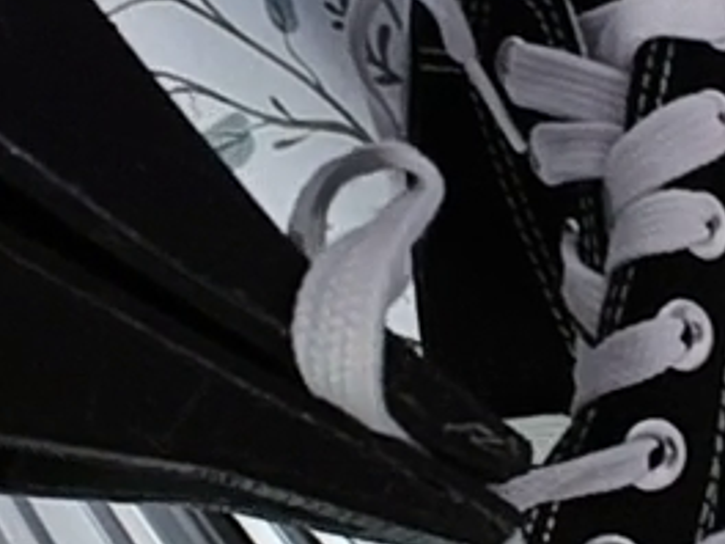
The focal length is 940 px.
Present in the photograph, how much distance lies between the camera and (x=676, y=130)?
12.6cm

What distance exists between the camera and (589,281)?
136 mm

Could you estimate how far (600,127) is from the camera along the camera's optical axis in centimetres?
13.7

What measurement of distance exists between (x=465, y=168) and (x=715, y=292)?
2.24 inches

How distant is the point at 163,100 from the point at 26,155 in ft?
0.050

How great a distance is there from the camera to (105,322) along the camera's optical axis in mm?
80

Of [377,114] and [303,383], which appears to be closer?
[303,383]

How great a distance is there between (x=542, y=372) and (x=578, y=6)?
0.203ft

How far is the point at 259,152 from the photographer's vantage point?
0.231 metres

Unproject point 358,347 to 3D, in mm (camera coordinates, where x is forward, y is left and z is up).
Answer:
(87, 0, -7)

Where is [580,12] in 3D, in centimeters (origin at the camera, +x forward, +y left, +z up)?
(14.7, -3.6, 4.2)

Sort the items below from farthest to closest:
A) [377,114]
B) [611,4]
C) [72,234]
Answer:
[377,114] > [611,4] > [72,234]

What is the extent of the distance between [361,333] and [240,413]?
13 mm

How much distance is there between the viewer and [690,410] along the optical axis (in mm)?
122

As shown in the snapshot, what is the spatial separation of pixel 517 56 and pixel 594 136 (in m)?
0.022

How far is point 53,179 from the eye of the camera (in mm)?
79

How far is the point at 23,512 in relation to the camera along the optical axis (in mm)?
278

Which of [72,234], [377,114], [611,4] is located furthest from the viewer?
[377,114]

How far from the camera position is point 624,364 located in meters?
0.122

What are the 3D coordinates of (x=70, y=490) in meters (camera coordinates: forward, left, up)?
(0.116, 0.038, -0.028)

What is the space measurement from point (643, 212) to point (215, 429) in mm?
71

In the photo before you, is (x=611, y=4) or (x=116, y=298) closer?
(x=116, y=298)
